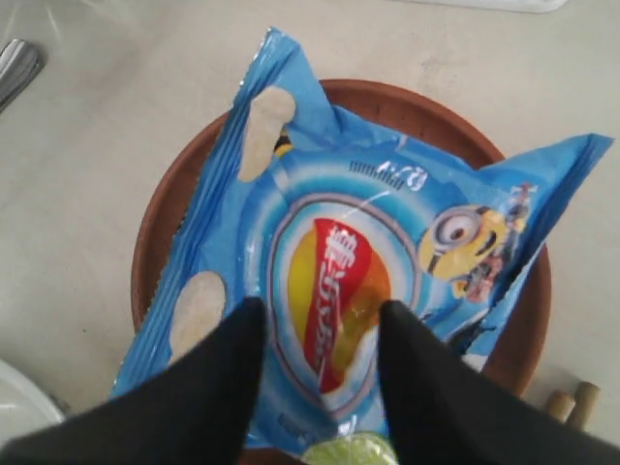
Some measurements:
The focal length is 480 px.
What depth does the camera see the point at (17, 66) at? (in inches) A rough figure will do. The point at (17, 66) sits about 9 inches away.
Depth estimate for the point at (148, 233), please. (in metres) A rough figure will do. Approximately 0.19 metres.
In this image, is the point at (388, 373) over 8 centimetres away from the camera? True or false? true
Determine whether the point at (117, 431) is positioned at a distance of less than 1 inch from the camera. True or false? false
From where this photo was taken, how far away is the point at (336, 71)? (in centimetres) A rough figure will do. Estimated at 21 centimetres.
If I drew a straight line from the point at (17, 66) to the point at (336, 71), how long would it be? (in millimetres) Roughly 144 millimetres in a straight line.
